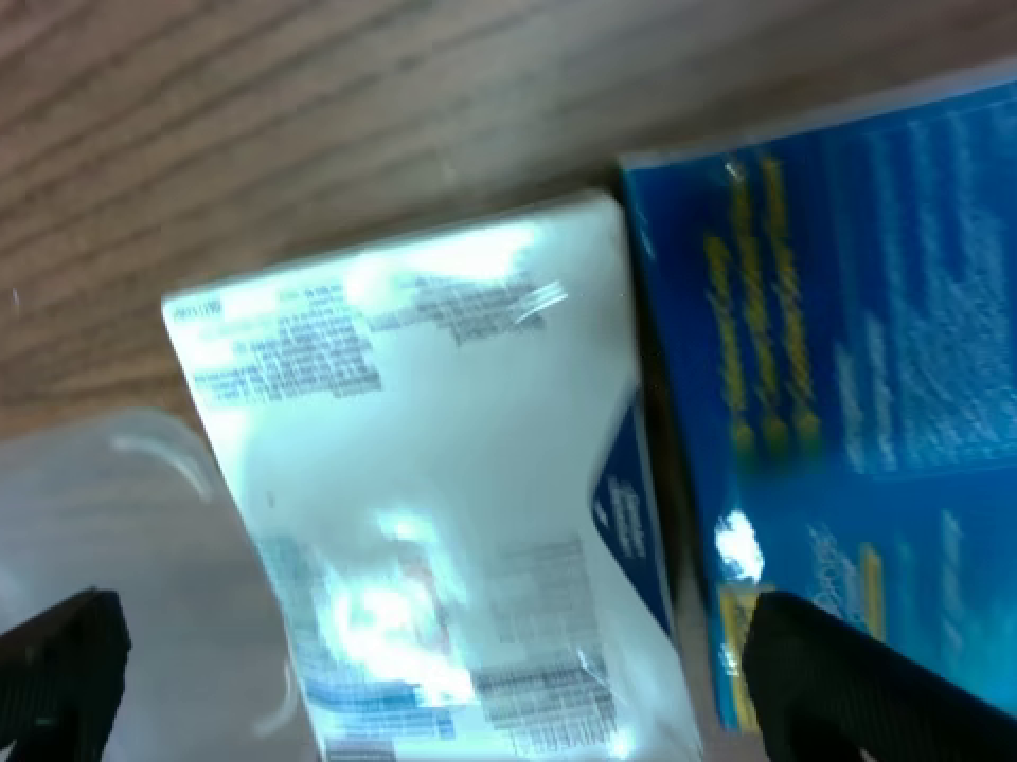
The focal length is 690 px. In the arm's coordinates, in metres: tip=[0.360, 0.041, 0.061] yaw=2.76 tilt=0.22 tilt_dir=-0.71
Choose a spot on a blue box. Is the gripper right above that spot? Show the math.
Blue box: pixel (871, 252)
Spot straight below the gripper: (490, 426)
Error right in the picture ≈ 0.060 m
Error up in the picture ≈ 0.048 m
Picture right, in the arm's axes = (cos(yaw), sin(yaw)) = (cos(2.76), sin(2.76)) = (-0.928, 0.372)
Picture up, in the arm's axes = (-sin(yaw), cos(yaw)) = (-0.372, -0.928)
Move = error right * picture right + error up * picture up = 0.060 * (-0.928, 0.372) + 0.048 * (-0.372, -0.928) = (-0.074, -0.022) m
Target = tip + move = (0.360, 0.041) + (-0.074, -0.022) = (0.286, 0.019) m
Distance to move = sqrt((-0.074)^2 + (-0.022)^2) = 0.077 m
Lined up (within 0.02 m)? 0.077 >= 0.02, so no
